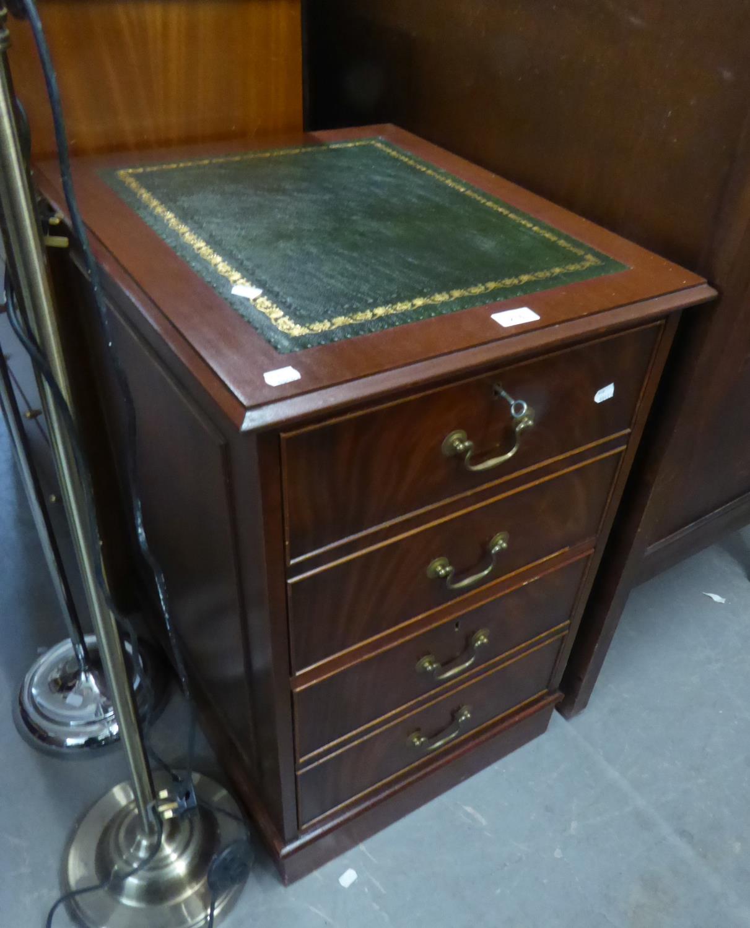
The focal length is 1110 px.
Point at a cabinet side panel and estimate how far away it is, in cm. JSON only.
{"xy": [191, 532], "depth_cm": 131.4}
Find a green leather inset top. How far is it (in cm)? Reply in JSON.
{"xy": [347, 239], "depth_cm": 125.4}
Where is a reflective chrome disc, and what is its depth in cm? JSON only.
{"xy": [79, 700], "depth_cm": 169.8}
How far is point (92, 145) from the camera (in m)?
1.44
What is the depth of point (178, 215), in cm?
126.6
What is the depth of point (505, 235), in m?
1.29
